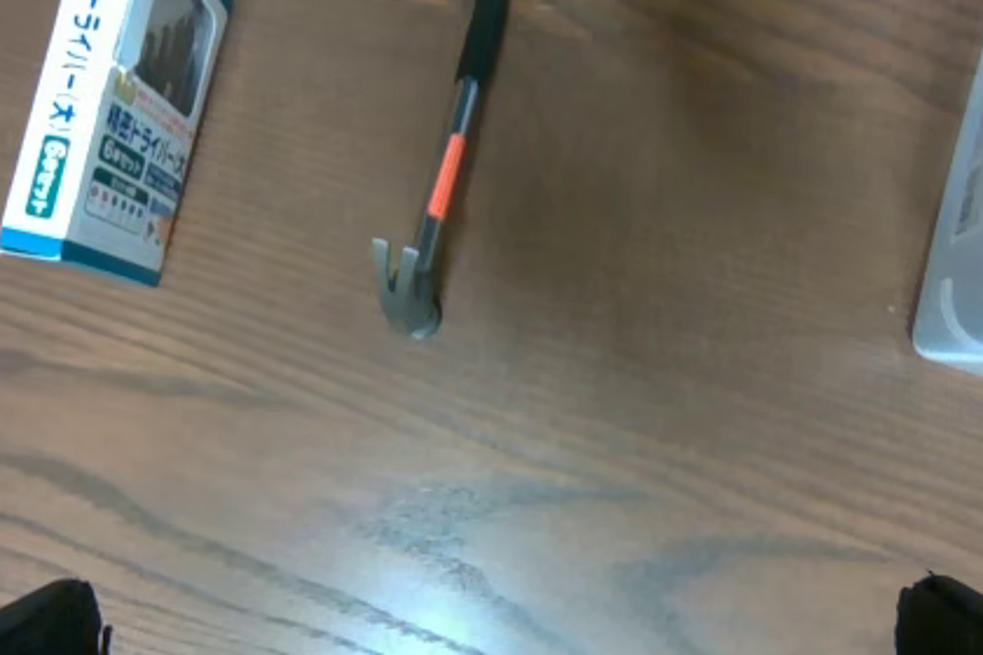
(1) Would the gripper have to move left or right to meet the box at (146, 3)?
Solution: left
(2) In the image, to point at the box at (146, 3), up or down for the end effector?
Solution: up
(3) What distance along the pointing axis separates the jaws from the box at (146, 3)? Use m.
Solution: roughly 0.217 meters
